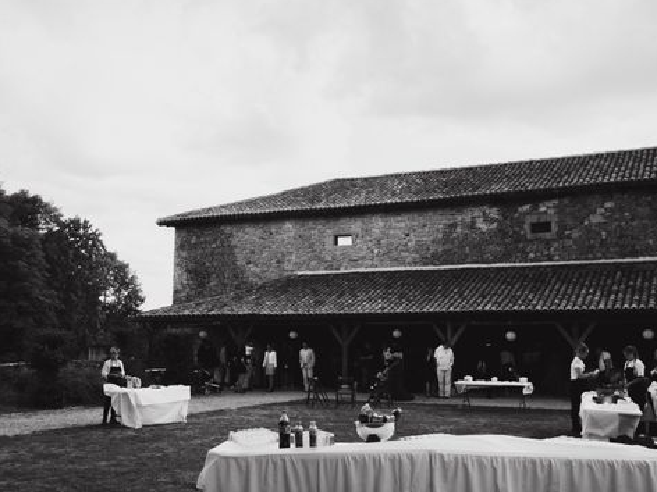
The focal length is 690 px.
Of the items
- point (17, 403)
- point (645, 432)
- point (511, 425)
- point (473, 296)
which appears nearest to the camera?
point (645, 432)

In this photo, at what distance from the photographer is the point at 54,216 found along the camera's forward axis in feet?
145

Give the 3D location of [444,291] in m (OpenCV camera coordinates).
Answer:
(3.53, 1.38, 21.07)

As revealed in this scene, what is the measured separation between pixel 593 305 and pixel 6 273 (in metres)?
26.9

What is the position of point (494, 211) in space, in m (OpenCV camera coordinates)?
(5.54, -1.13, 23.19)

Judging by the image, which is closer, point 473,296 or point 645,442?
point 645,442

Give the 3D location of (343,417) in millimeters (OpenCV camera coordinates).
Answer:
(293, 3461, 13784)

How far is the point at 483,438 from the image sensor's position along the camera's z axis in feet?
19.5

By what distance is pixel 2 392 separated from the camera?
1725 centimetres

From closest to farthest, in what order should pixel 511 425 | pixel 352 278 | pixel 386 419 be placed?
1. pixel 386 419
2. pixel 511 425
3. pixel 352 278

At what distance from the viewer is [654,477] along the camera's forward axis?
5259 mm

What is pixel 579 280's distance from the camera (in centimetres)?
2016

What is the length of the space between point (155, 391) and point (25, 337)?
21.0 metres

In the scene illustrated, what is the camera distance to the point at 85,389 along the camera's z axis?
57.3 ft

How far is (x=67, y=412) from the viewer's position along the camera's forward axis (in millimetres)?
15615

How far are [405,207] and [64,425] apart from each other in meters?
14.7

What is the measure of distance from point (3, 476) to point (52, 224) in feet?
128

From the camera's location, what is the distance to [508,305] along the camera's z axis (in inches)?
747

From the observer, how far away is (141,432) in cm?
1175

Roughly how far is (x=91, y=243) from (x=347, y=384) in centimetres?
3973

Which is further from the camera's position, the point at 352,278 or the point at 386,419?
the point at 352,278

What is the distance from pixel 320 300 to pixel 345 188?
268 inches

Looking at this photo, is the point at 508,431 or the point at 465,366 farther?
the point at 465,366
